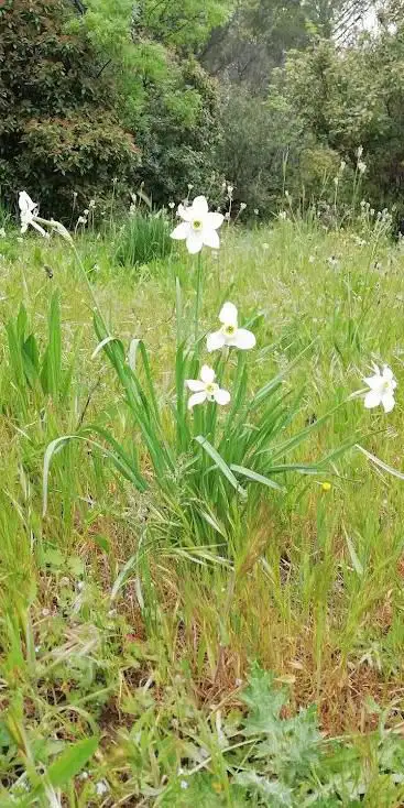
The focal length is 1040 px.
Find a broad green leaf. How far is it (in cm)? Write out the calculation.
Position in the image: (220, 465)
Endpoints: (197, 435), (246, 497)
Size in the image = √((246 − 197)² + (497 − 435)²) = 79 px
True size ≈ 7.8 cm
Distance = focal length × true size / size in the image = 1040 × 7.8 / 79 = 102.7 cm
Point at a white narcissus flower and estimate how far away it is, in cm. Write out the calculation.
Position in the image: (198, 226)
Endpoints: (196, 197), (199, 251)
Size in the image = √((199 − 196)² + (251 − 197)²) = 54 px
True size ≈ 5.7 cm
Distance = focal length × true size / size in the image = 1040 × 5.7 / 54 = 109.8 cm
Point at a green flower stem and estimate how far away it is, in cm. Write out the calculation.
Position in the image: (198, 297)
Endpoints: (196, 341), (199, 252)
Size in the image = √((199 − 196)² + (341 − 252)²) = 89 px
True size ≈ 9.7 cm
Distance = focal length × true size / size in the image = 1040 × 9.7 / 89 = 113.3 cm
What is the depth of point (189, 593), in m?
1.02
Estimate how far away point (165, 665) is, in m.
0.97
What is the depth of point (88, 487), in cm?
120.0
